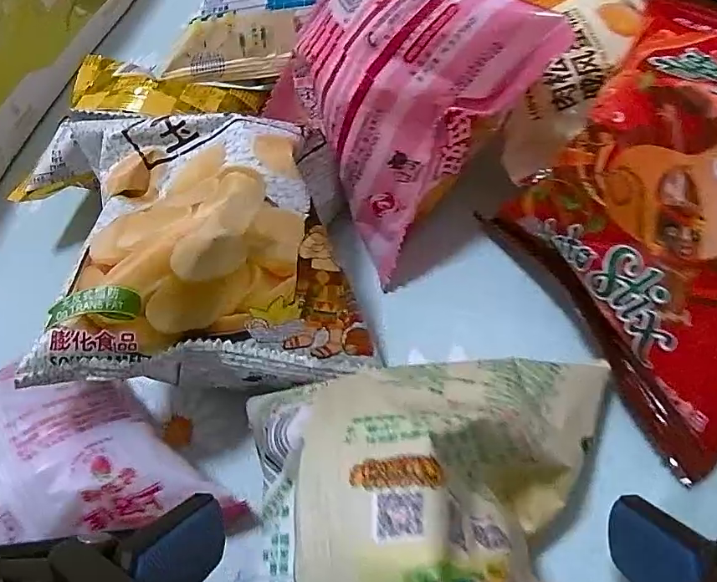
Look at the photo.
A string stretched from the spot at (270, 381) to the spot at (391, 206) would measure 0.071m.
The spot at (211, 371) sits 0.184m from the camera.
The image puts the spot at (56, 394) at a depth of 0.174m.
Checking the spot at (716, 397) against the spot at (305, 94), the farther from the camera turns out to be the spot at (305, 94).
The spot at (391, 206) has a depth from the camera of 0.210m.
